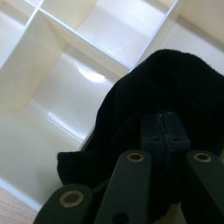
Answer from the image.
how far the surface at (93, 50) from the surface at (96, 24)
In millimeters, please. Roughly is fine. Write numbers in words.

forty-eight millimetres

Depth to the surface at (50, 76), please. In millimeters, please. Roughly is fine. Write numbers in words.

one hundred fifty-five millimetres

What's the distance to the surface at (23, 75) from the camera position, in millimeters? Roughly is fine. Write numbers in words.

one hundred thirty millimetres

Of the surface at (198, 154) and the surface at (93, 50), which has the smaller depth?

the surface at (198, 154)

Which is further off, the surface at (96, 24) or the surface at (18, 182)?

the surface at (96, 24)

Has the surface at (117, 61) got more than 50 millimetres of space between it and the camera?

yes

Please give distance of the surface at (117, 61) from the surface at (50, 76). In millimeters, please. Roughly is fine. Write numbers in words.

seventy millimetres

